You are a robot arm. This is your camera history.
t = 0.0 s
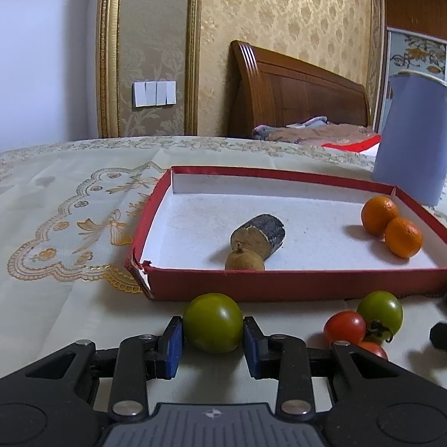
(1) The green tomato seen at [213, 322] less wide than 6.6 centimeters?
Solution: yes
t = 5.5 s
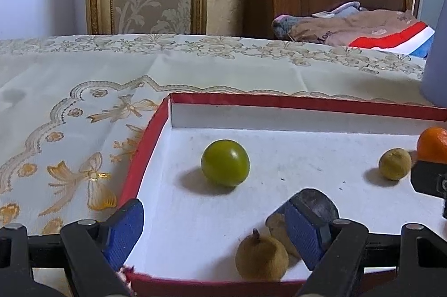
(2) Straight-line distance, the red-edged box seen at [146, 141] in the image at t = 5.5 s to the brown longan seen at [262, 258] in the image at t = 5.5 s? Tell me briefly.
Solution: About 12.4 centimeters apart.
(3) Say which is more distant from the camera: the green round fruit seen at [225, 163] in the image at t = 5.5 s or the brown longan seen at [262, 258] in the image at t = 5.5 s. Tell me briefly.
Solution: Probably the green round fruit.
